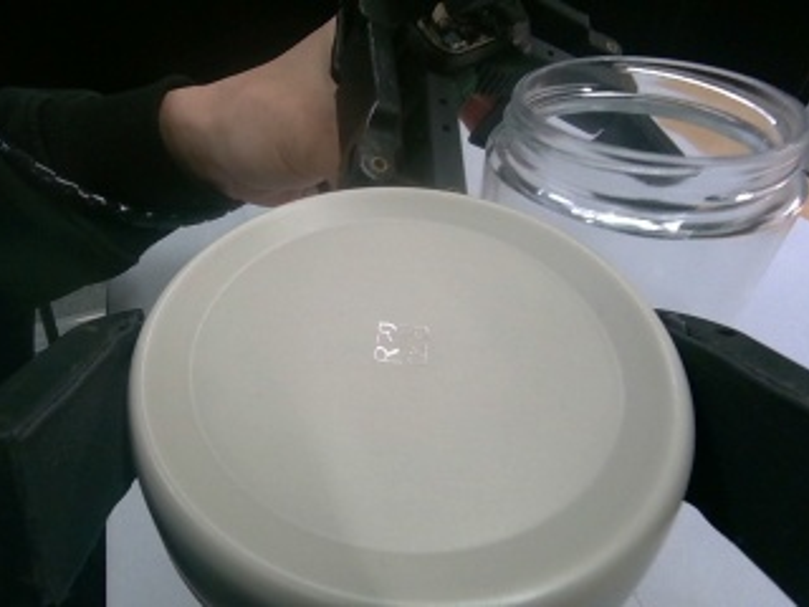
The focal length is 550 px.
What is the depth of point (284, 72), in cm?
21.6
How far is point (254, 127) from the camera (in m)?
0.219
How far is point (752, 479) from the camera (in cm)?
7.0
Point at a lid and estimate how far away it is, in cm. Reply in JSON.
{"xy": [403, 390], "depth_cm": 7.5}
